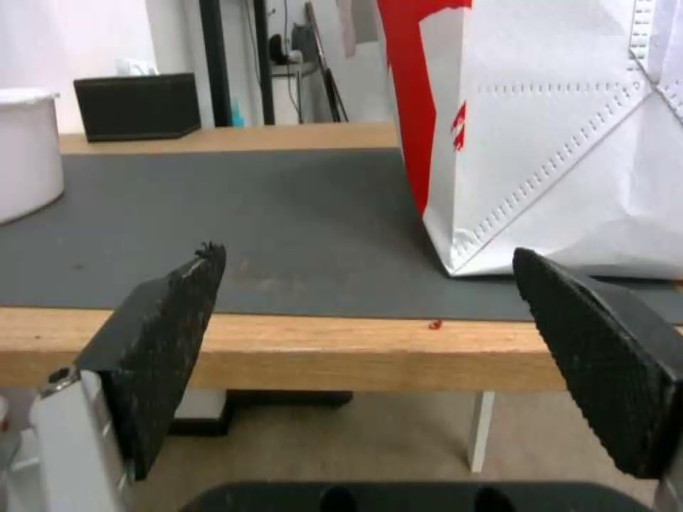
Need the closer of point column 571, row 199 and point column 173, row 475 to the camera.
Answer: Point column 571, row 199.
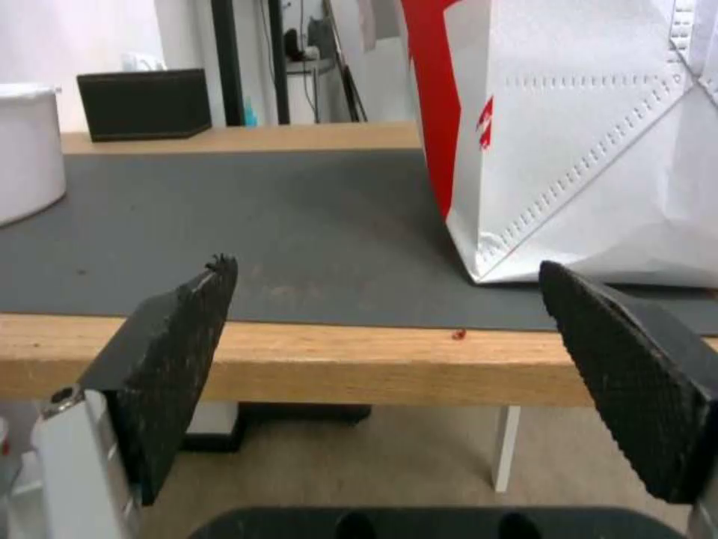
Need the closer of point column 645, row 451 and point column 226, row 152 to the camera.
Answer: Point column 645, row 451.
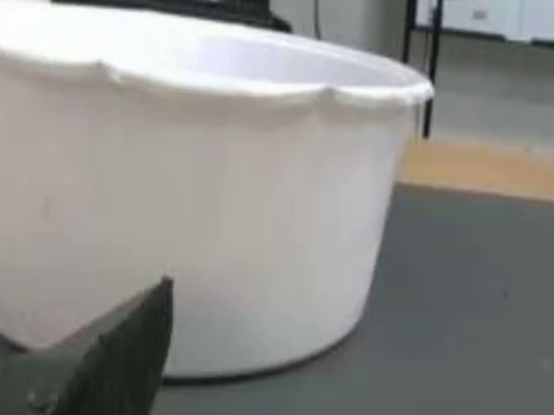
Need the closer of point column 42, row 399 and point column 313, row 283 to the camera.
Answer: Point column 42, row 399.
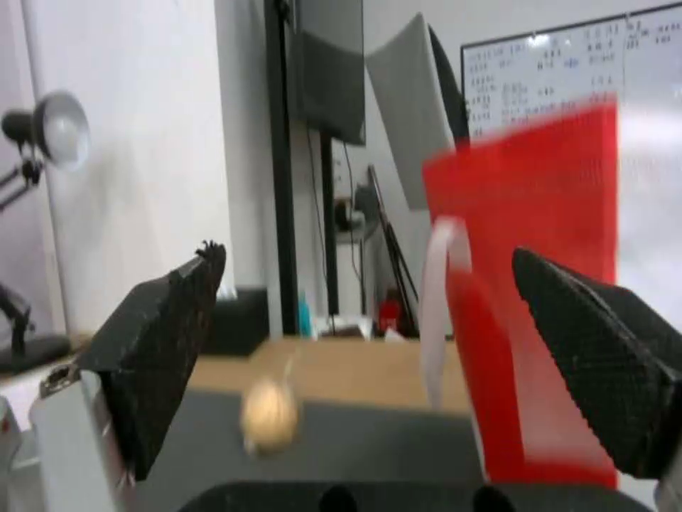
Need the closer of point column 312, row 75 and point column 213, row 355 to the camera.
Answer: Point column 213, row 355.
